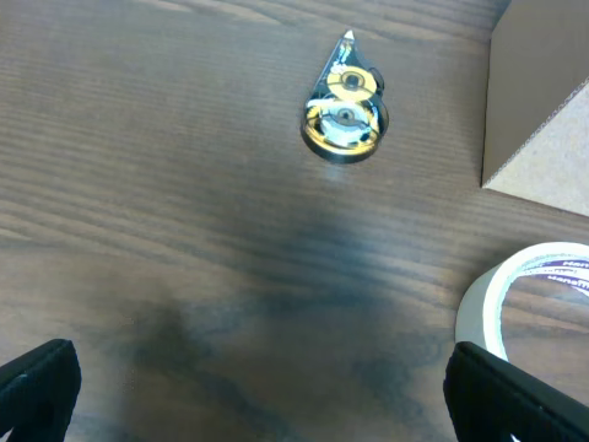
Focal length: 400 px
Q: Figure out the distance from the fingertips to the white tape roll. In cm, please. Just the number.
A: 16.3
